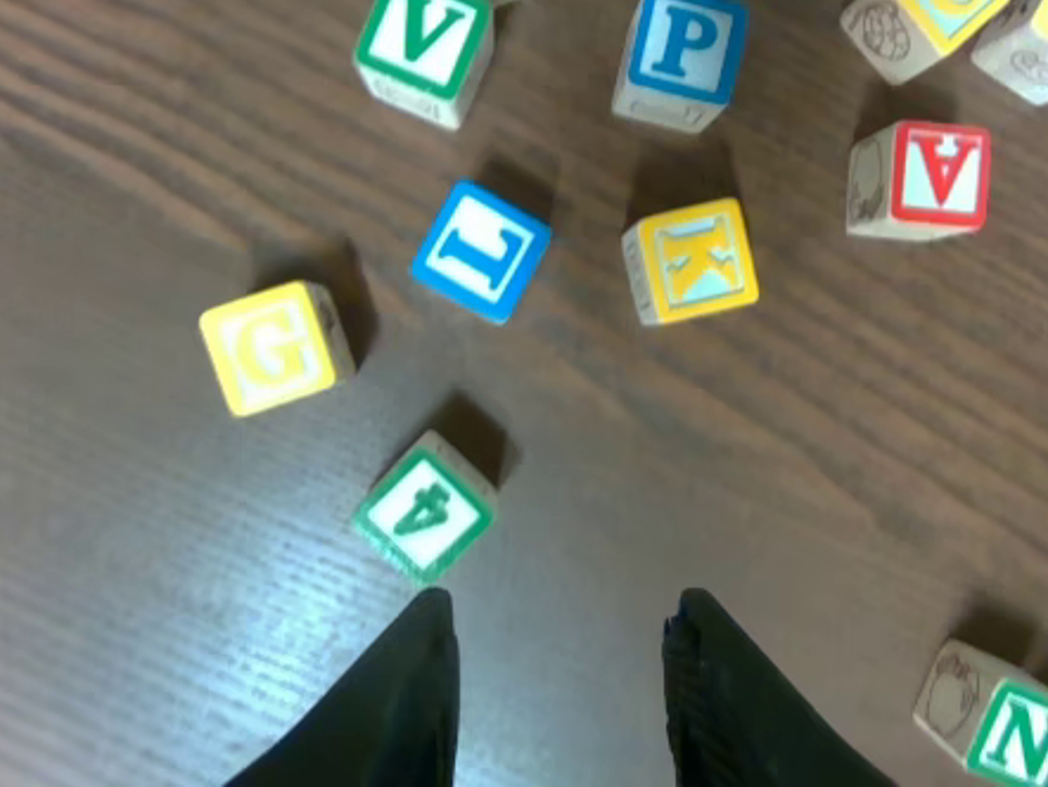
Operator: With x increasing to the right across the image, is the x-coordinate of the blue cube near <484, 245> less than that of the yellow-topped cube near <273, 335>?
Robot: no
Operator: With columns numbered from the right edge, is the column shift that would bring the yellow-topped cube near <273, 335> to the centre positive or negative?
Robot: negative
